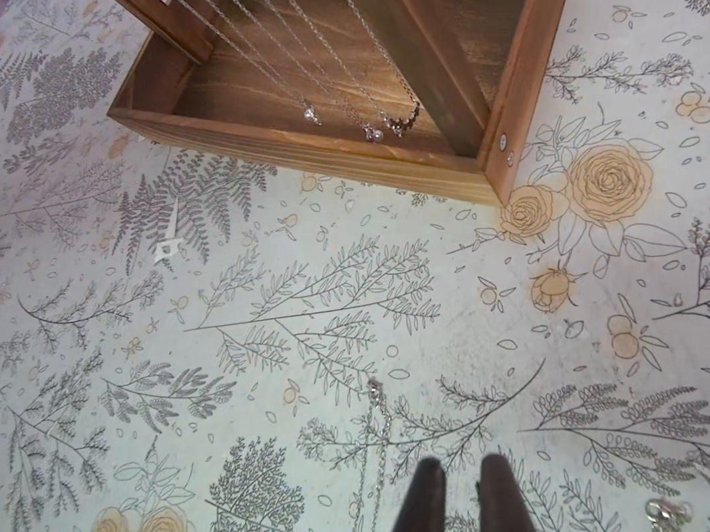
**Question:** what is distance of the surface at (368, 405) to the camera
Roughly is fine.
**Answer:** That's 22 cm.

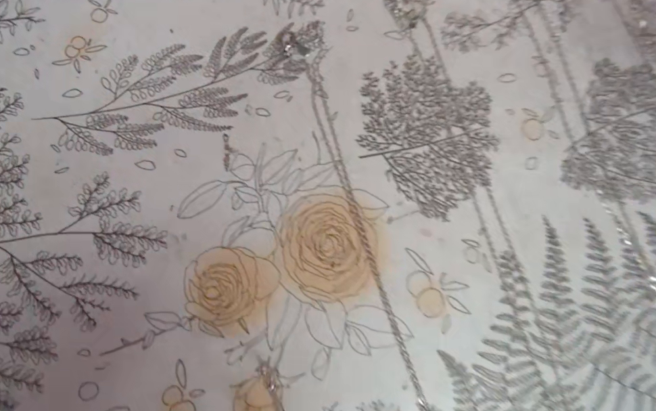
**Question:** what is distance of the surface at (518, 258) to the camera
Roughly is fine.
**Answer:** That's 18 cm.

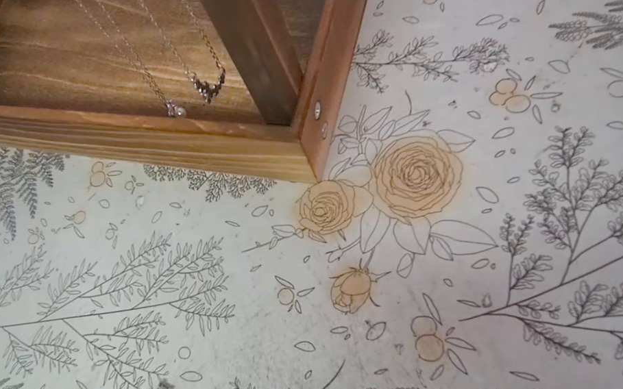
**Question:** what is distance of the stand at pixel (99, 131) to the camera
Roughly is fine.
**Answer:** That's 22 cm.

